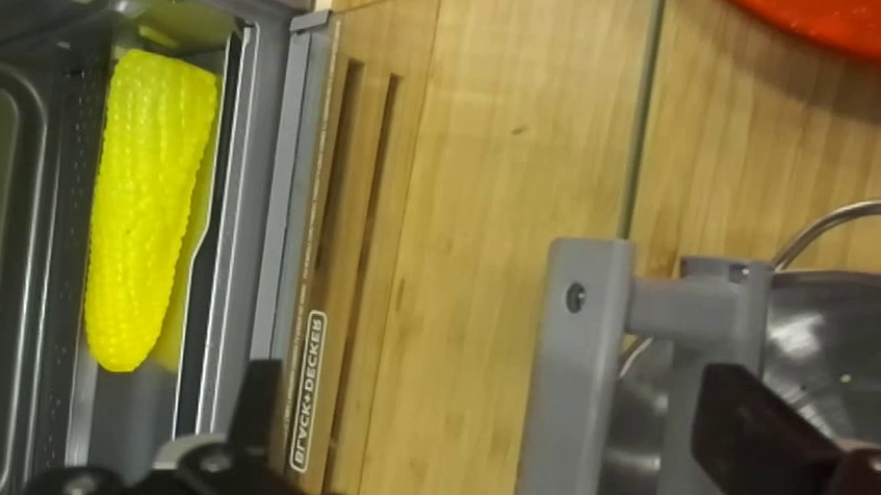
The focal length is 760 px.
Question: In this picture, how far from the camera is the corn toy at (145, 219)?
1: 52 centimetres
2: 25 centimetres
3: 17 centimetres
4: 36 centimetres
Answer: 4

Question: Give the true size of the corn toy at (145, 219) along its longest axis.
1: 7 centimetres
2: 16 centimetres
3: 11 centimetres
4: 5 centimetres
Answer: 2

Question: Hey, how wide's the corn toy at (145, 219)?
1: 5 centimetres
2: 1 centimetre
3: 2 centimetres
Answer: 1

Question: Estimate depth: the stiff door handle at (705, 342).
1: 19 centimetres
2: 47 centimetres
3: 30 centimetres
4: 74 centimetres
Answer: 1

